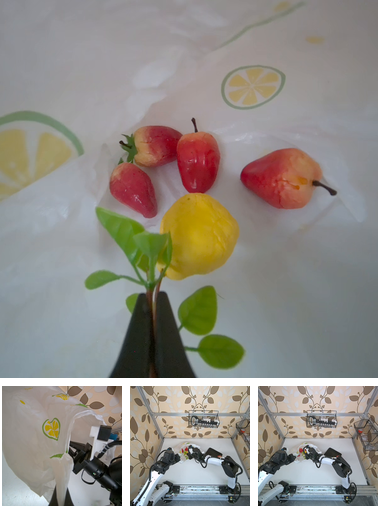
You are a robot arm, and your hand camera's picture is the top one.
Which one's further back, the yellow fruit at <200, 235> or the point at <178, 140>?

The point at <178, 140>.

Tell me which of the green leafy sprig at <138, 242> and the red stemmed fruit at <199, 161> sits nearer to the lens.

The closer one is the green leafy sprig.

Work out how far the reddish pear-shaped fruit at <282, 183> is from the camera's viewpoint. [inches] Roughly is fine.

About 9 in.

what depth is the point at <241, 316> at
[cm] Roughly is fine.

I'd say 20 cm.

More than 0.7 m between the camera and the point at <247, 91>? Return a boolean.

False

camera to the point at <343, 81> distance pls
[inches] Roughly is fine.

Approximately 13 in.

